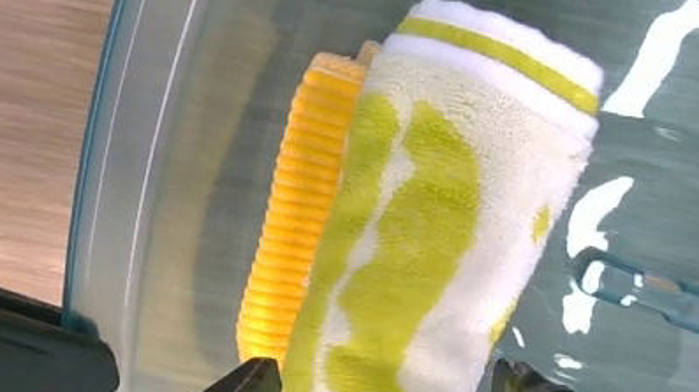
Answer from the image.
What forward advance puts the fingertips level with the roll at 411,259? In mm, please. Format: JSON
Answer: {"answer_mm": 29}
